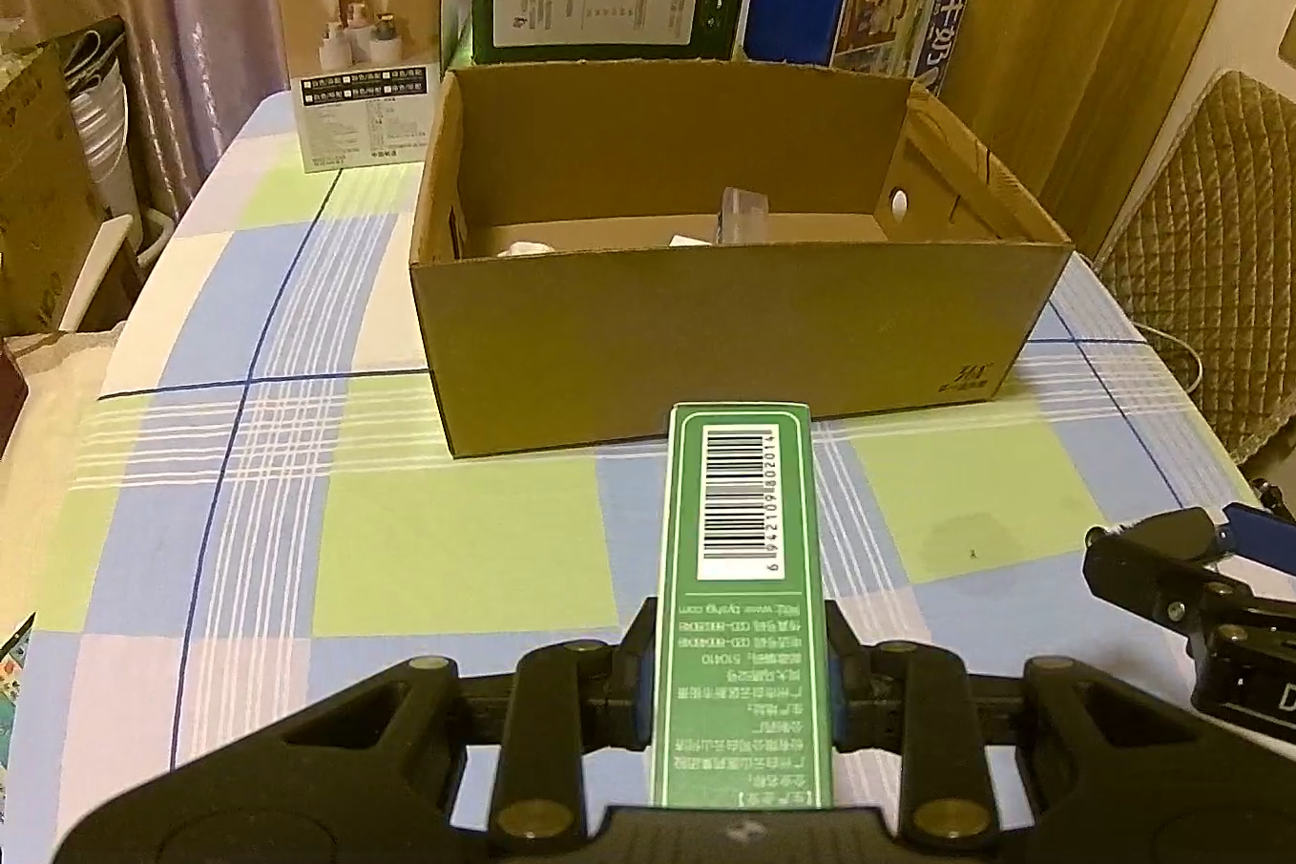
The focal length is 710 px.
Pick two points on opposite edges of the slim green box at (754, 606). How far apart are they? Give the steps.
Physical span ≈ 2.8 cm
Edge pixels: (658, 606), (823, 606)
Apparent span = 823 − 658 = 165 px
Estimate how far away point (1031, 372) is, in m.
0.478
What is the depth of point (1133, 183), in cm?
100.9
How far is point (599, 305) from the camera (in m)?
0.299
